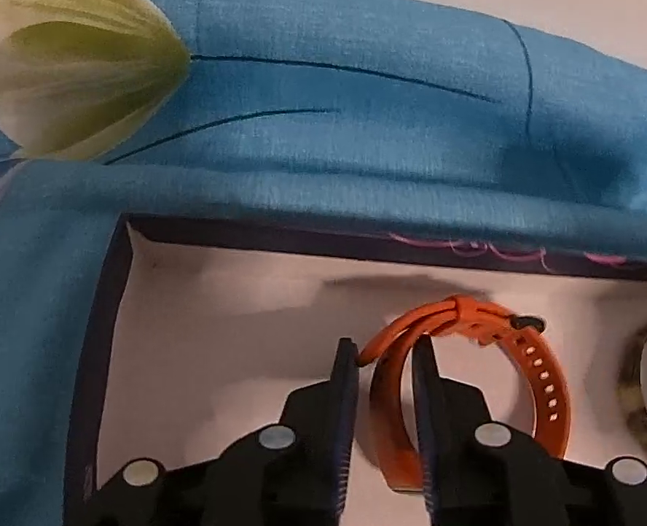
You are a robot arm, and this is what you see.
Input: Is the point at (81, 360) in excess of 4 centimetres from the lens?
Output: yes
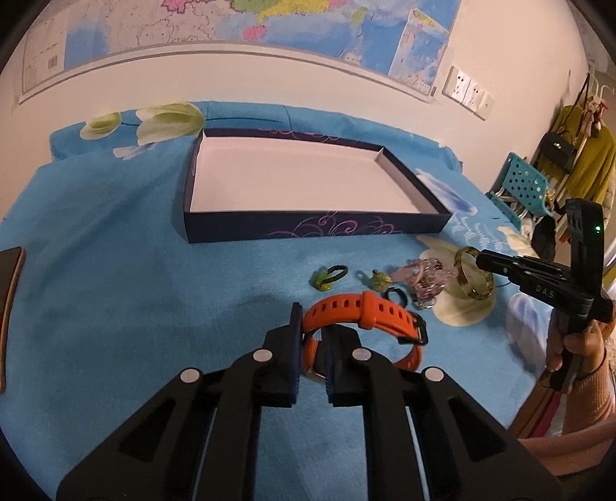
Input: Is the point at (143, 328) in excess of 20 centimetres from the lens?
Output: no
